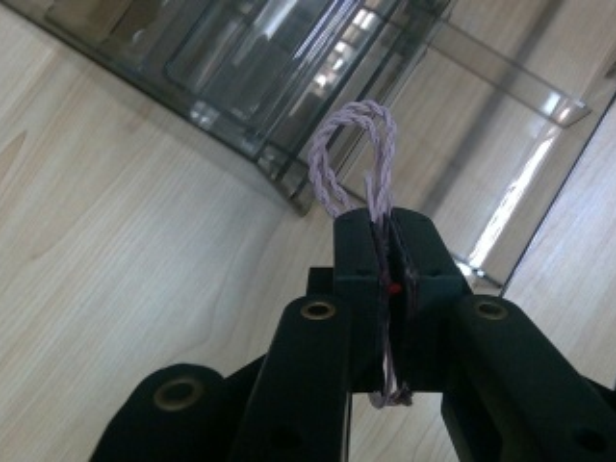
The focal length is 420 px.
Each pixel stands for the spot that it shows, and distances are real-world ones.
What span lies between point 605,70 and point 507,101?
5.8 centimetres

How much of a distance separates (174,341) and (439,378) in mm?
182

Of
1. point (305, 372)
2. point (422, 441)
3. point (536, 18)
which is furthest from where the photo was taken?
point (536, 18)

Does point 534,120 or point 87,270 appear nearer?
point 534,120

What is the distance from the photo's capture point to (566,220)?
8.39 inches

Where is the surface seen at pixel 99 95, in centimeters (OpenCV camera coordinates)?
(-12.2, -8.0, 25.4)

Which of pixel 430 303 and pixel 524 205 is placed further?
pixel 524 205

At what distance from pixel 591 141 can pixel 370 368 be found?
8.39 inches

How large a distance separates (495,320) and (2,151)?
0.288 metres

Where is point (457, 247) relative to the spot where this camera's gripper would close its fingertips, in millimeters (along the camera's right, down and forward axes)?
(62, 1, 106)

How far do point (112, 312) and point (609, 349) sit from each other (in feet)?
0.870

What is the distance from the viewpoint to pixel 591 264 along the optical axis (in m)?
0.209

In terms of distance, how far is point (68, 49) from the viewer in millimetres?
259

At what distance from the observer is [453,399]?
0.076m

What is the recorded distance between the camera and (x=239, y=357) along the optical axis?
0.226 m

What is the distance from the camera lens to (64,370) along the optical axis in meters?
0.237

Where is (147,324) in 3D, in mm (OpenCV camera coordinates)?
(-87, 51, 235)

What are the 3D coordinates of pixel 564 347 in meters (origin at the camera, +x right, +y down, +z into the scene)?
(0.133, 0.061, 0.206)

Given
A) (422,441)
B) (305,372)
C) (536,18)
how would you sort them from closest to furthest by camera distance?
(305,372), (422,441), (536,18)

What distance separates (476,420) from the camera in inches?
2.63

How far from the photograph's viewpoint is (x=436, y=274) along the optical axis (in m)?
0.080

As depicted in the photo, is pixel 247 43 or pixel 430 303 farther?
pixel 247 43

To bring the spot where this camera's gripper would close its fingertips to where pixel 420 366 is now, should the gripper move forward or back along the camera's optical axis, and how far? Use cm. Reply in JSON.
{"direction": "back", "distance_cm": 3.1}

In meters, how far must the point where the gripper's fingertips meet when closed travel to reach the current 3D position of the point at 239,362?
0.141

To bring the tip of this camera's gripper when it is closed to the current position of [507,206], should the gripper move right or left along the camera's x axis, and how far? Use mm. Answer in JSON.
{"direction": "right", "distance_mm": 89}

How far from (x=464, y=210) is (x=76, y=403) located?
23.4cm

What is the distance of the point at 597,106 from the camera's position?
219 millimetres
